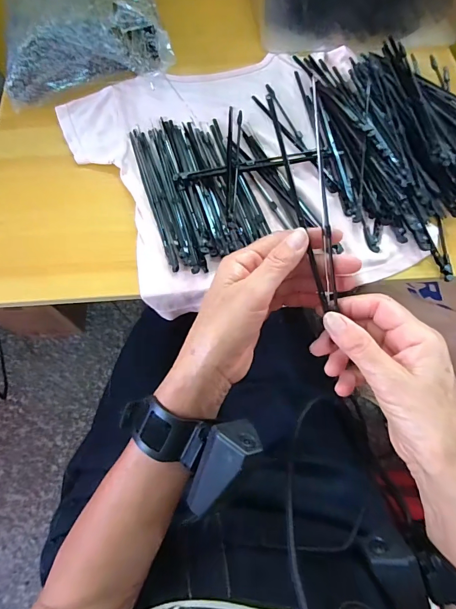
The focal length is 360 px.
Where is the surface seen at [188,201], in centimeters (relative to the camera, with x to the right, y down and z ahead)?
(-4.2, -10.9, 37.2)

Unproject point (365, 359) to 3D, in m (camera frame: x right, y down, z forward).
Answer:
(0.094, 0.037, 0.260)

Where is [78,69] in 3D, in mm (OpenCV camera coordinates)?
(-185, -291, 419)

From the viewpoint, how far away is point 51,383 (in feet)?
2.68

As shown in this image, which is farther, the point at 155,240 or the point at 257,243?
the point at 155,240

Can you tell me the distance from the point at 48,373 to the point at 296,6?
825mm

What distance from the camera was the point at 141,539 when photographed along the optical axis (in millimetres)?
281

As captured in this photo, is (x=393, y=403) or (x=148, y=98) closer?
(x=393, y=403)

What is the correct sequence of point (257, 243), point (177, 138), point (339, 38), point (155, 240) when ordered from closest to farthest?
point (257, 243) → point (155, 240) → point (177, 138) → point (339, 38)

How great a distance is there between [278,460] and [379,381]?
0.18 metres

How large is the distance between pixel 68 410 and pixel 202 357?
70.1 cm

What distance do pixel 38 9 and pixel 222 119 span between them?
24.9cm

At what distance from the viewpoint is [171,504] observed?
290 millimetres

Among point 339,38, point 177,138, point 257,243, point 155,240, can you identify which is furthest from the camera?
point 339,38

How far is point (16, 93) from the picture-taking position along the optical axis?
405 millimetres

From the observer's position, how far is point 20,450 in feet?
2.52

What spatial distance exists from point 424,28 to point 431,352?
1.579 ft

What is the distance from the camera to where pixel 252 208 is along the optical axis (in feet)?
1.23

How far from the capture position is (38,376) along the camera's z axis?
0.81m

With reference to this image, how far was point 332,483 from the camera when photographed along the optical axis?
0.39 metres

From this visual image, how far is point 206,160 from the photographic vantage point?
15.60 inches

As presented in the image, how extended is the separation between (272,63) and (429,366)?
414 mm

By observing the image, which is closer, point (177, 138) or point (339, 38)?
point (177, 138)
